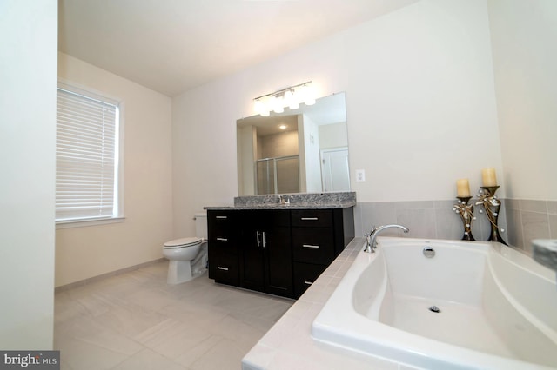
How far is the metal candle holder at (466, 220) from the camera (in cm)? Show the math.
Endpoints: (463, 197), (464, 240)
Physical size ≈ 32.9 cm
Apparent size = sqrt((464 - 463)^2 + (240 - 197)^2) = 43 px
Focal length ≈ 200 px
Depth = focal length * physical size / apparent size = 200 * 32.9 / 43 = 153.0 cm
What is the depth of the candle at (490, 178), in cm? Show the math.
Endpoints: (489, 167), (489, 186)
Physical size ≈ 13.7 cm
Apparent size = 186 - 167 = 19 px
Depth = focal length * physical size / apparent size = 200 * 13.7 / 19 = 144.2 cm
